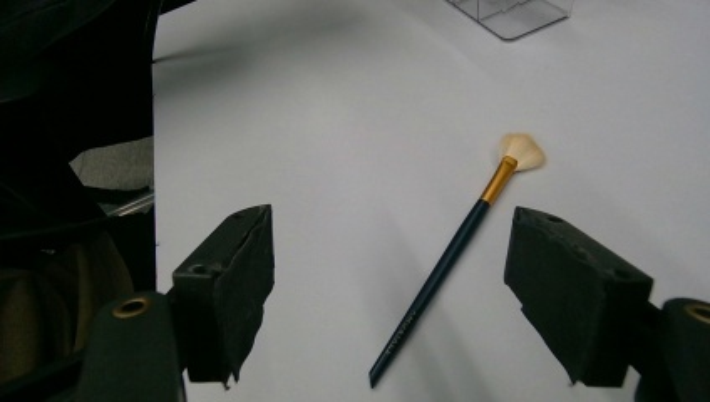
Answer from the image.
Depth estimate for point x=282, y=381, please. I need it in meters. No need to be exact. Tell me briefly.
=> Around 0.17 m.
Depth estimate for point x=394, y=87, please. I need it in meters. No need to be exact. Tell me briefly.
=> Around 0.28 m.
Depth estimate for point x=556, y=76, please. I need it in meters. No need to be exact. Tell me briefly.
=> Around 0.25 m.
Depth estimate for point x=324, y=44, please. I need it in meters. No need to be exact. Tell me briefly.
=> Around 0.35 m.
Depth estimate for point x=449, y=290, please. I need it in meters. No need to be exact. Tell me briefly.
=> Around 0.18 m.
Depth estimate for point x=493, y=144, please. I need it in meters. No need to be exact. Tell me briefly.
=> Around 0.23 m.
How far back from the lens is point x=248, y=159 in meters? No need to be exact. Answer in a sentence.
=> The depth is 0.27 m.
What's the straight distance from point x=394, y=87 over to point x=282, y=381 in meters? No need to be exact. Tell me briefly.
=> Close to 0.22 m.
